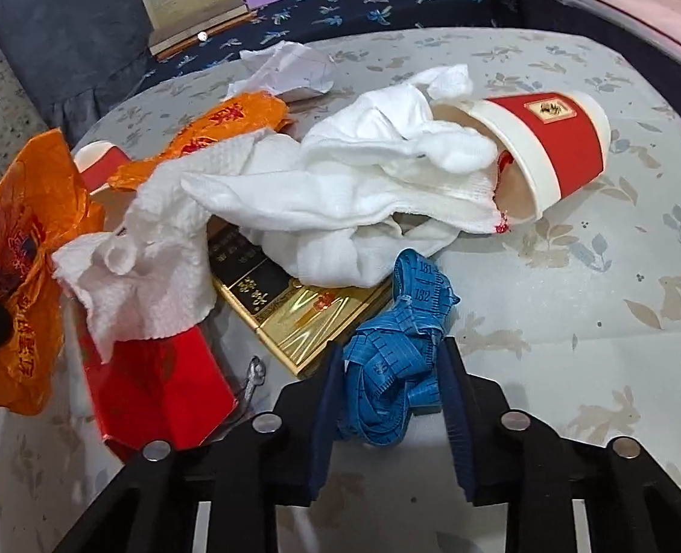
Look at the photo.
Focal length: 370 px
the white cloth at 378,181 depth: 14.3 cm
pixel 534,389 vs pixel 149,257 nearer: pixel 534,389
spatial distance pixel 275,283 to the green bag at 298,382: not in view
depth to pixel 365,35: 33.8 cm
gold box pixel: 300,319
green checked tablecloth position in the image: not in this picture
